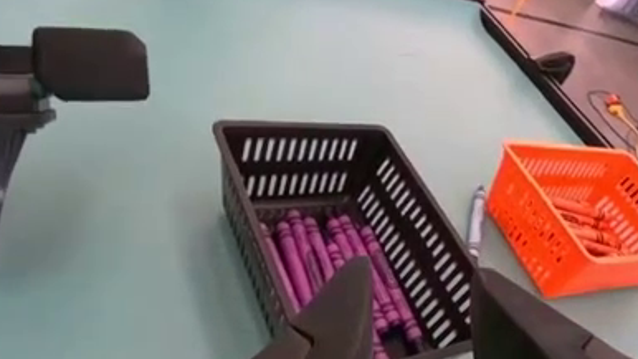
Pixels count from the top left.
What is the distance between the camera and the black bin at pixel column 339, row 239? -> 312 mm
which one closer to camera, the spot at column 144, row 12 or the spot at column 513, row 42? -> The spot at column 144, row 12
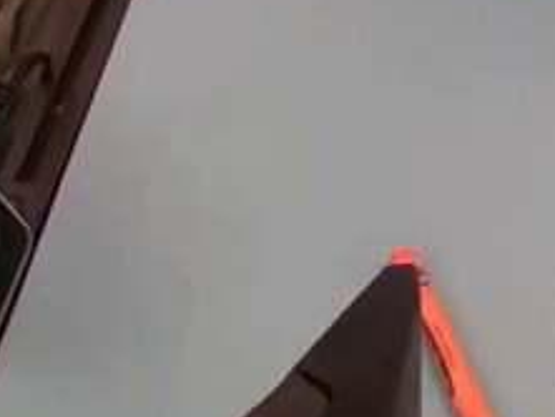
What is the distance between the camera and the orange crayon at pixel column 463, row 400? -> 232 mm
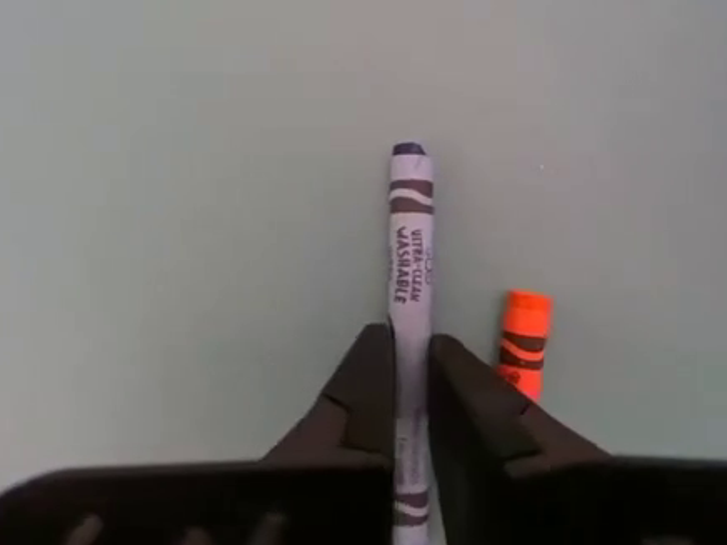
What is the distance between the camera and the spot at column 442, row 315? -> 99 mm
